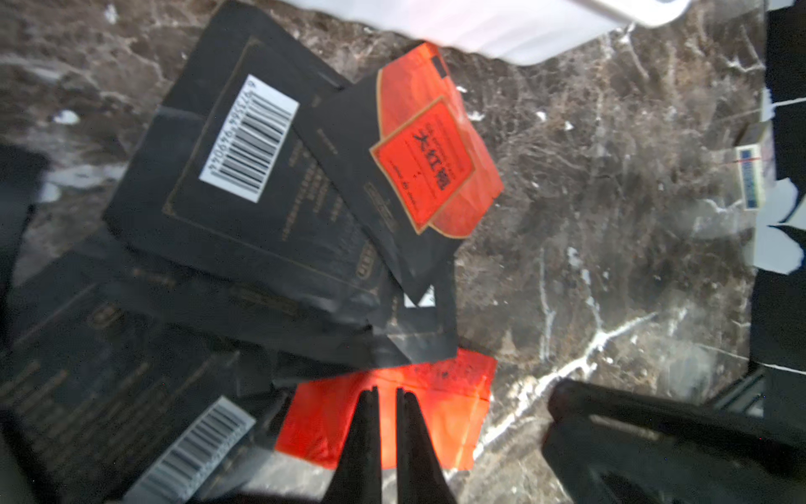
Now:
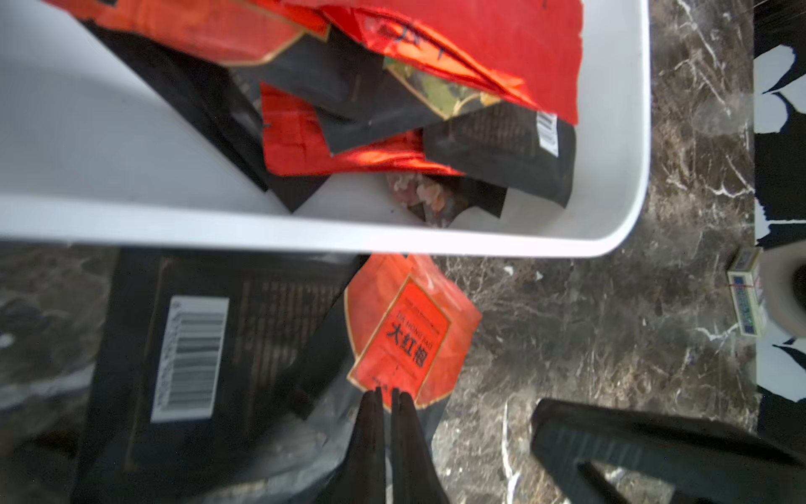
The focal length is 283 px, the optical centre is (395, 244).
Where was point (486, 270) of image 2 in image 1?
[520, 112]
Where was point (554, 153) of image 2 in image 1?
out of view
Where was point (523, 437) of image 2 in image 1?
[557, 280]
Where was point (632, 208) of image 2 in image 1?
out of view
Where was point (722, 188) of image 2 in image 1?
[735, 60]
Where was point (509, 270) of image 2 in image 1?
[541, 115]
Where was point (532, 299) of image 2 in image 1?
[563, 149]
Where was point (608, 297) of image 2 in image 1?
[630, 158]
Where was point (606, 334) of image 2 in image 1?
[628, 193]
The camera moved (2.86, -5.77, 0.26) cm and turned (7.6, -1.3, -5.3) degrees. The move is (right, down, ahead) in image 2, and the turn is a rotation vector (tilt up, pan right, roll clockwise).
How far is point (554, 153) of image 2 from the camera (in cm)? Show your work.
Match in image 1: out of view, so can't triangulate
Depth by eye ≈ 13.4 cm
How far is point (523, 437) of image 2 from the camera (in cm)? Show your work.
Match in image 1: (557, 280)
Lens distortion: small, but non-square pixels can throw off triangulation
Depth by eye ≈ 18.0 cm
